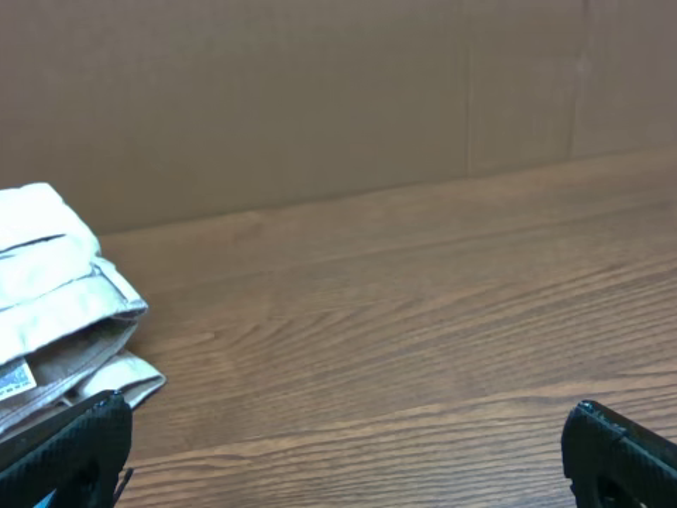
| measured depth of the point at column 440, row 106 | 58 cm. |
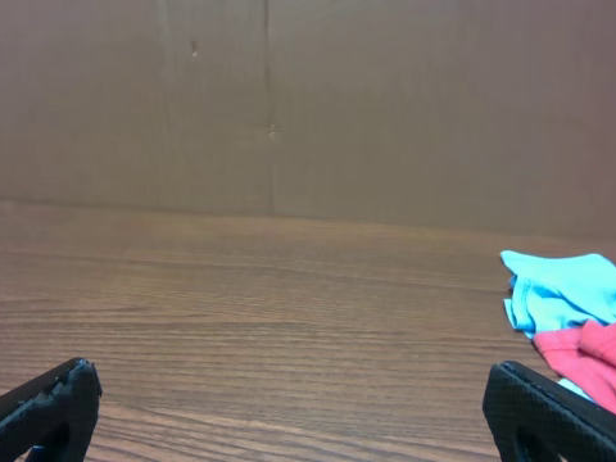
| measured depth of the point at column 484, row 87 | 54 cm. |
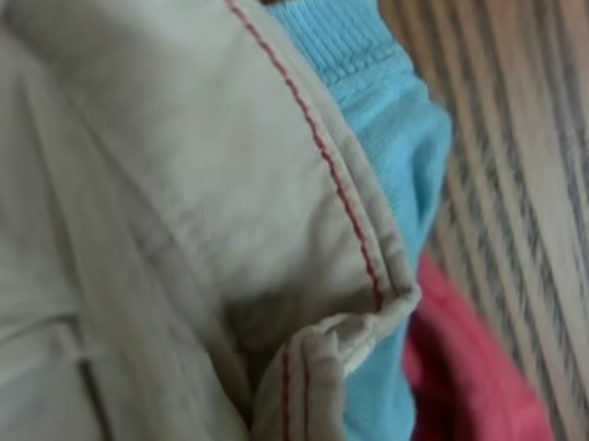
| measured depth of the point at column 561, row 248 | 13 cm. |
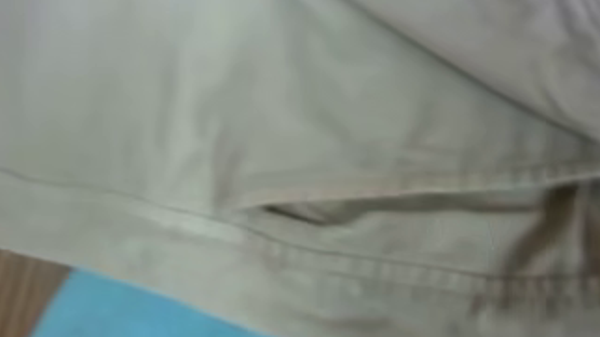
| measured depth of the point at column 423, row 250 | 23 cm. |
